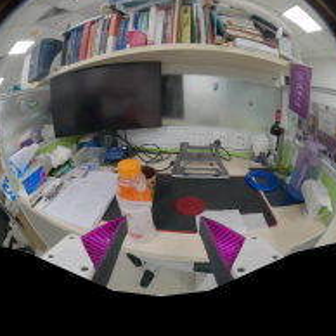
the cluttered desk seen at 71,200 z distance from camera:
0.419m
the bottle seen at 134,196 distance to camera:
0.255m
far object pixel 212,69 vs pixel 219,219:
pixel 212,69
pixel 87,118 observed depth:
0.618m
